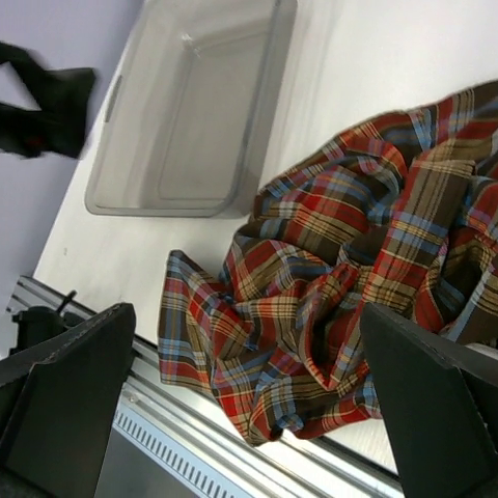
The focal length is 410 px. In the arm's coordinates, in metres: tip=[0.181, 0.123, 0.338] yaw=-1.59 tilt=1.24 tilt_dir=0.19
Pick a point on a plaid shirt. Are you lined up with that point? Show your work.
Plaid shirt: at (431, 213)
Where the gripper would land, going straight down: (418, 354)
Gap right in the picture ≈ 0.048 m
Gap up in the picture ≈ 0.094 m
Picture right, in the arm's axes = (cos(yaw), sin(yaw)) = (cos(-1.59), sin(-1.59)) = (-0.019, -1.000)
Picture up, in the arm's axes = (-sin(yaw), cos(yaw)) = (1.000, -0.019)
Move = gap right × picture right + gap up × picture up = 0.048 × (-0.019, -1.000) + 0.094 × (1.000, -0.019) = (0.093, -0.050) m
Target = tip + move = (0.181, 0.123) + (0.093, -0.050) = (0.274, 0.073) m
Distance to move = √(0.093² + (-0.050)²) = 0.106 m
Lined up (within 0.02 m)? 0.106 ≥ 0.02, so no
